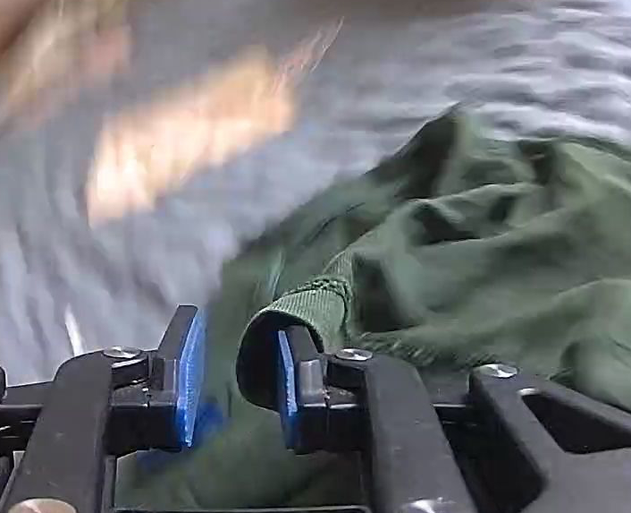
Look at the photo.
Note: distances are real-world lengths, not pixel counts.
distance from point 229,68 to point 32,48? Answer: I'd say 63.0 cm.
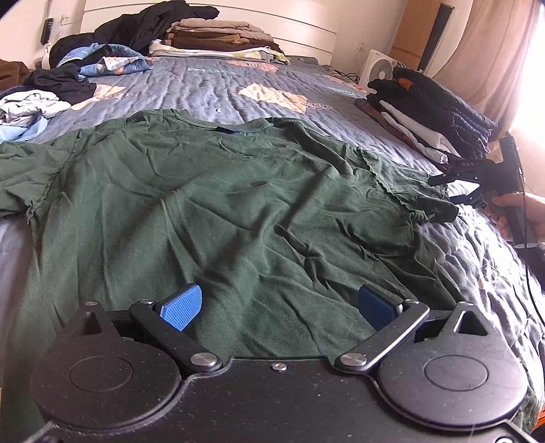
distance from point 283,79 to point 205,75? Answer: I'd say 32.0 cm.
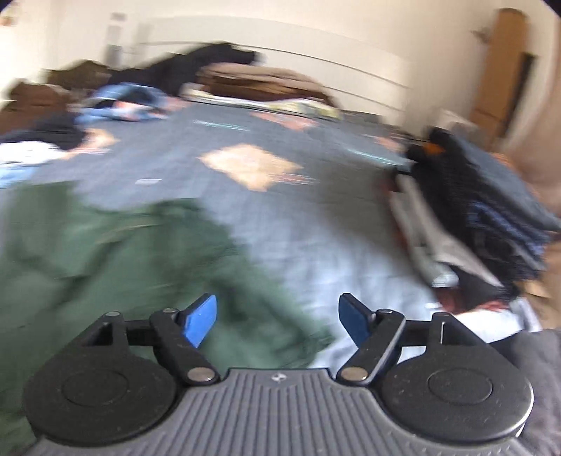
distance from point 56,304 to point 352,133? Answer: I'd say 113.1 cm.
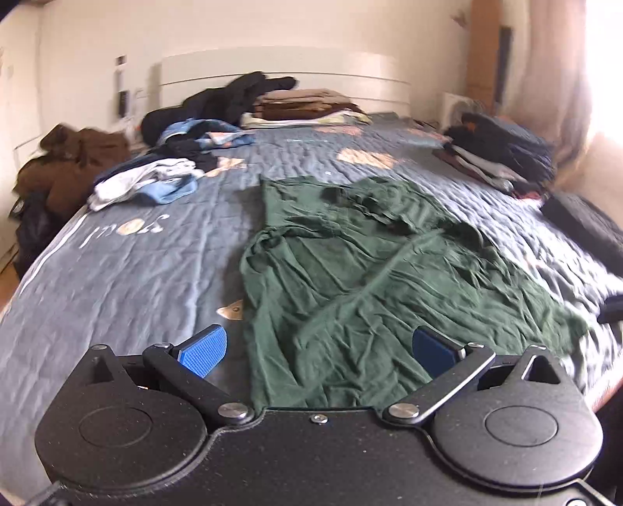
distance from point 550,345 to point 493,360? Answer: I'd say 32.2 cm.
